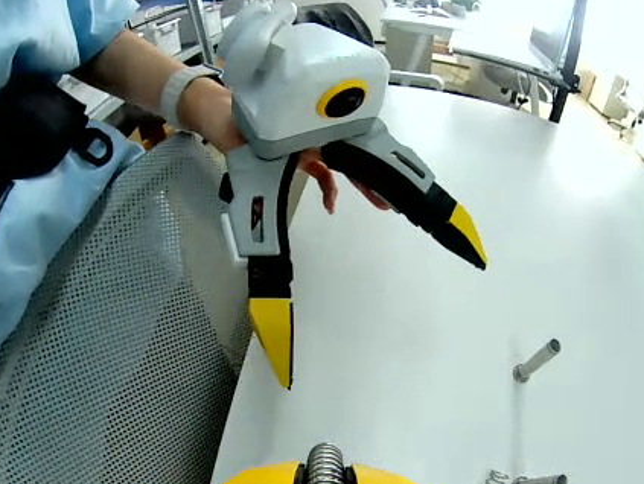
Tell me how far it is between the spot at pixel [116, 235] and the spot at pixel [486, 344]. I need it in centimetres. 31.3
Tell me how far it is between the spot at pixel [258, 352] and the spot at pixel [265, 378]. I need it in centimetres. 2.4
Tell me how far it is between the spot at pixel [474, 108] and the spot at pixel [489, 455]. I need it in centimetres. 60.6
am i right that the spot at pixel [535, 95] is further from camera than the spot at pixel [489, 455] Yep.
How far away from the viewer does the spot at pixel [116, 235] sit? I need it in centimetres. 20.9
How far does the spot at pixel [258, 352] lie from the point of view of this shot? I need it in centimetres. 25.1
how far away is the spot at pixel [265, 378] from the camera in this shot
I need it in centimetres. 23.5
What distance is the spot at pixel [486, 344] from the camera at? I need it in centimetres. 24.2
